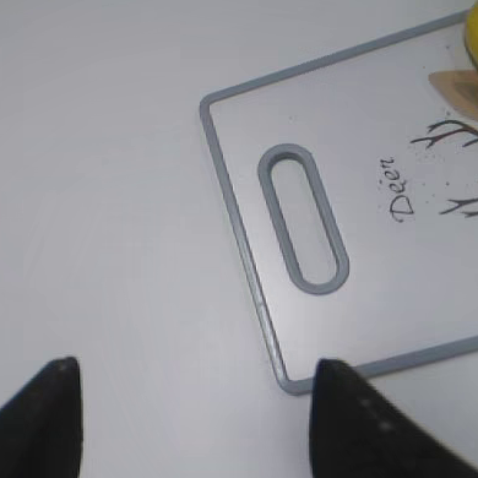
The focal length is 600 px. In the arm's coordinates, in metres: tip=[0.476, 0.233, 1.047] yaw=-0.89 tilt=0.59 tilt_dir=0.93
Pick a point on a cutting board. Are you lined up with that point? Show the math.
Cutting board: at (396, 191)
Where the gripper would land: (256, 381)
Error right in the image ≈ 0.093 m
Error up in the image ≈ 0.126 m
Image right, in the arm's axes = (cos(yaw), sin(yaw)) = (cos(-0.89), sin(-0.89)) = (0.629, -0.777)
Image up, in the arm's axes = (-sin(yaw), cos(yaw)) = (0.777, 0.629)
Move = error right × image right + error up × image up = 0.093 × (0.629, -0.777) + 0.126 × (0.777, 0.629) = (0.156, 0.007) m
New position = tip + move = (0.476, 0.233) + (0.156, 0.007) = (0.632, 0.240) m
Length of the move = √(0.156² + 0.007²) = 0.156 m
Lined up (within 0.02 m)? 0.156 ≥ 0.02, so no
